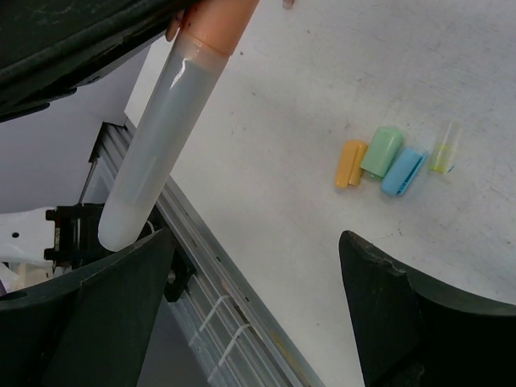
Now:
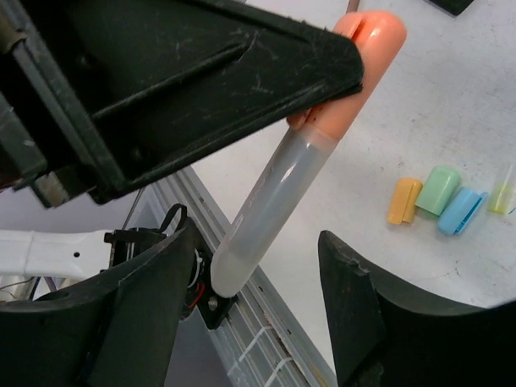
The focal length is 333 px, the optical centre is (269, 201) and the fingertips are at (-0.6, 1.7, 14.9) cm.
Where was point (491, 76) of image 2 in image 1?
[433, 31]
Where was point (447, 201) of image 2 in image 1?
[390, 162]
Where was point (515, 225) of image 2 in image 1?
[453, 183]
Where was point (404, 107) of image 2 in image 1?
[351, 66]
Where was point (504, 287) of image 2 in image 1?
[442, 244]
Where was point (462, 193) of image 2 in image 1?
[404, 154]
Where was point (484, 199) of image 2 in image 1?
[424, 159]
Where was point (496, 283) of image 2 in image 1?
[435, 241]
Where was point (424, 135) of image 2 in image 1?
[369, 95]
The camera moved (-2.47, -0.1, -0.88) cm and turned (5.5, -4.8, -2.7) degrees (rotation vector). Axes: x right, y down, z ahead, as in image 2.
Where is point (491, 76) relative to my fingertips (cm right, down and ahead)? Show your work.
In image 1: (433, 31)
Lens distortion: small
With the camera's turn undone = (433, 31) rotated by (-5.5, 4.8, 2.7) degrees = (468, 71)
Shift in x = 468 - 491 = -23 px
Pixels from centre = 468 - 269 = 199 px
Depth = (focal length * move right - pixels from centre * move ahead) / shift = (333 * (-2.47) - 199 * (-0.88)) / (-23) = (-822.51 - (-175.12)) / (-23) = -647.39 / (-23) = 28.1 cm
Right of the camera ~ 19.0 cm
Down from the camera ~ -10.8 cm
Offset = (right, down, depth) - fingertips = (19.0, -10.8, 28.1) - (-0.6, 1.7, 14.9) = (19.6, -12.5, 13.2) cm
Between the fingers? no
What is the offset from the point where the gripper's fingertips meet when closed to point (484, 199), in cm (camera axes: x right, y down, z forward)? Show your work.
In image 1: (424, 159)
Lens distortion: small
With the camera's turn undone = (424, 159) rotated by (-5.5, 4.8, 2.7) degrees = (459, 198)
Shift in x = 459 - 484 = -25 px
Pixels from centre = 459 - 269 = 190 px
Depth = (focal length * move right - pixels from centre * move ahead) / shift = (333 * (-2.47) - 190 * (-0.88)) / (-25) = (-822.51 - (-167.2)) / (-25) = -655.31 / (-25) = 26.2 cm
Right of the camera ~ 17.2 cm
Down from the camera ~ -0.2 cm
Offset = (right, down, depth) - fingertips = (17.2, -0.2, 26.2) - (-0.6, 1.7, 14.9) = (17.8, -1.9, 11.3) cm
Between the fingers? no
